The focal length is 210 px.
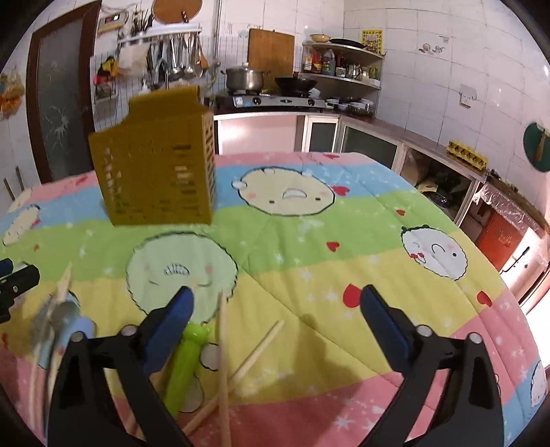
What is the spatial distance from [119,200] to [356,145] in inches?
58.32

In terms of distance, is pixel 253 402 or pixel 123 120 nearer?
pixel 253 402

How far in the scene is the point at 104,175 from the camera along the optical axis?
0.190 m

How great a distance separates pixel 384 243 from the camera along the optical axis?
0.220 meters

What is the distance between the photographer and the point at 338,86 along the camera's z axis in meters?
1.736

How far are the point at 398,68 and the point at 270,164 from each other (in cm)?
185.3

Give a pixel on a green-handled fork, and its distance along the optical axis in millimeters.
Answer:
(187,361), 115 millimeters

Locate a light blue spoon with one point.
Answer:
[65,313]

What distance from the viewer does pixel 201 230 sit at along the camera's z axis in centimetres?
23.5

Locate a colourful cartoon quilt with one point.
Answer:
[309, 241]

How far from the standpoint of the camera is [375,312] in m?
0.091

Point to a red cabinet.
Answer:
(501,233)

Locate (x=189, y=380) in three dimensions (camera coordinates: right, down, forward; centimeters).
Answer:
(-5.9, 10.5, 10.6)

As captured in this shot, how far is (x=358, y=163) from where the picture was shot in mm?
408

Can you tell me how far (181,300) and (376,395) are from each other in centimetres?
14.3

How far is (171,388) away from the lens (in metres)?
0.095

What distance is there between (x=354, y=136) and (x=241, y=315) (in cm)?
150.3

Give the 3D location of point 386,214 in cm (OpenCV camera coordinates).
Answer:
(15.4, -1.6, 26.7)

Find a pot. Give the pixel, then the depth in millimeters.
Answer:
[245,81], 1069 millimeters

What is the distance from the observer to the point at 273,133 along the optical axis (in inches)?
49.50

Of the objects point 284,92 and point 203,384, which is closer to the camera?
point 203,384

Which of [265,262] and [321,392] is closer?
[321,392]
